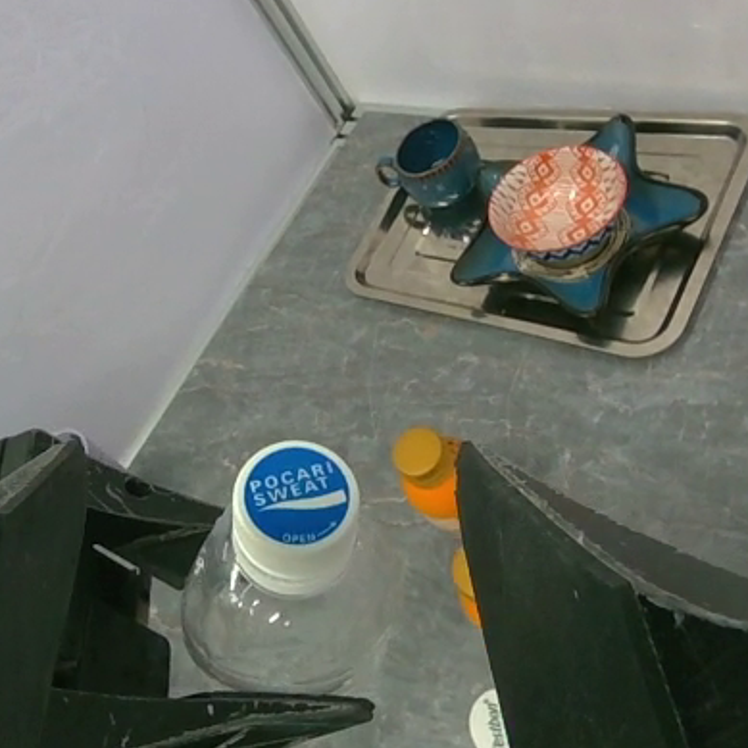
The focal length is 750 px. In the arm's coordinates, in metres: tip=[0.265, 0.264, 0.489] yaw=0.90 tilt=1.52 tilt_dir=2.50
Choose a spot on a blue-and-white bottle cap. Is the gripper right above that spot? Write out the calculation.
Blue-and-white bottle cap: pixel (295, 491)
Where the gripper would land: (341, 514)
Error right in the image ~ -0.009 m
Error up in the image ~ 0.006 m
Image right, in the arm's axes = (cos(yaw), sin(yaw)) = (cos(0.90), sin(0.90)) = (0.622, 0.783)
Image up, in the arm's axes = (-sin(yaw), cos(yaw)) = (-0.783, 0.622)
Move = error right * image right + error up * image up = -0.009 * (0.622, 0.783) + 0.006 * (-0.783, 0.622) = (-0.010, -0.003) m
Goal = tip + move = (0.265, 0.264) + (-0.010, -0.003) = (0.255, 0.261) m
Distance to move = sqrt((-0.010)**2 + (-0.003)**2) = 0.010 m
Lined up (within 0.02 m)? 0.010 < 0.02, so yes
